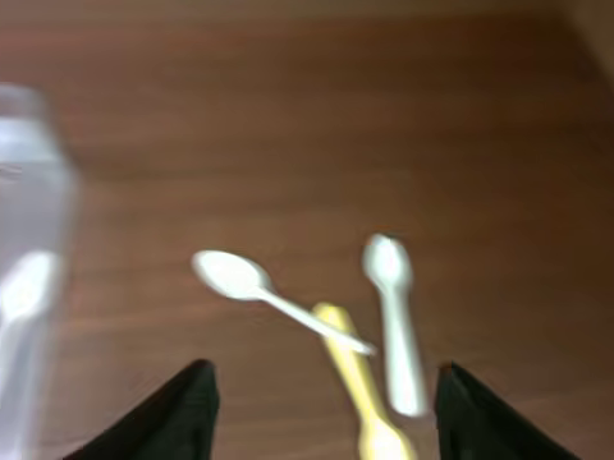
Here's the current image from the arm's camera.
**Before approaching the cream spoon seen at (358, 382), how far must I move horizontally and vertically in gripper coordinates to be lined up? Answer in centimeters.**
Go 2.7 centimeters right and 19.4 centimeters down.

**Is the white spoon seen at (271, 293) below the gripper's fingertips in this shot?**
No.

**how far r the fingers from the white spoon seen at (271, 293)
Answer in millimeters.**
I estimate 290 millimeters.

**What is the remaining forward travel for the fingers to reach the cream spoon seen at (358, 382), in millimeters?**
That'd be 194 millimeters.

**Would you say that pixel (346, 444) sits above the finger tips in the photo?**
No.

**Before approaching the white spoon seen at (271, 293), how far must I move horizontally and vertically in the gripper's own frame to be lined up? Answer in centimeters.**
It's 5.0 centimeters left and 14.0 centimeters down.

